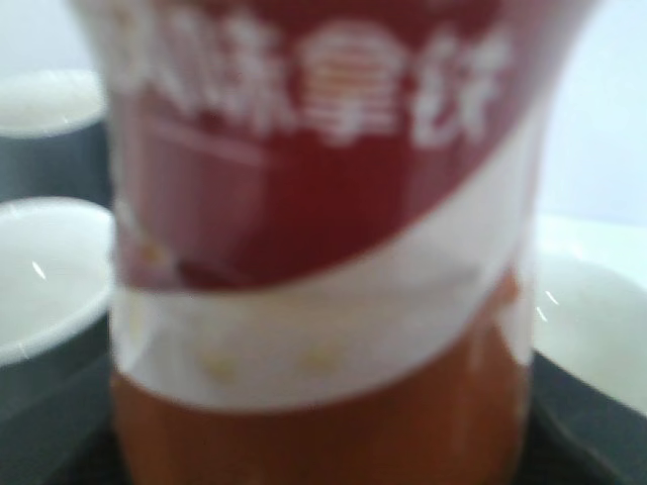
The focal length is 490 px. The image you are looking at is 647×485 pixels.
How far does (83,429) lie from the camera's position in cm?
6.6

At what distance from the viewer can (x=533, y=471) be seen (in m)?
0.07

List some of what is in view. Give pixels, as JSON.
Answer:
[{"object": "coffee bottle", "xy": [324, 254]}]

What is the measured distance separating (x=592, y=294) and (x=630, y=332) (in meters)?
0.03

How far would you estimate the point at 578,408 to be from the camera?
0.07m

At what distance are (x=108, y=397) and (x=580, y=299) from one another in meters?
0.29

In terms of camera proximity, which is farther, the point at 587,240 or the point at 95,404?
the point at 587,240

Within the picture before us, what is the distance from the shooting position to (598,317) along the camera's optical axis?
0.954ft

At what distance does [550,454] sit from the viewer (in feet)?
0.20

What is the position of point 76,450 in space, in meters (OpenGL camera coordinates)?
(-0.031, -0.028, -0.061)

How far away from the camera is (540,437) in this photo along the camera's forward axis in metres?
0.07

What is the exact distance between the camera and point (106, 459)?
0.202 feet

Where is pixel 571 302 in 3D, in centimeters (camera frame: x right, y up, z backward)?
(14.7, -4.7, -29.9)

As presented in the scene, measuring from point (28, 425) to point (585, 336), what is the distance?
28.3cm

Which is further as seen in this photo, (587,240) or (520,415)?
(587,240)

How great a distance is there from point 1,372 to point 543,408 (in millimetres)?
186

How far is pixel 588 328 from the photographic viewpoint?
283 millimetres
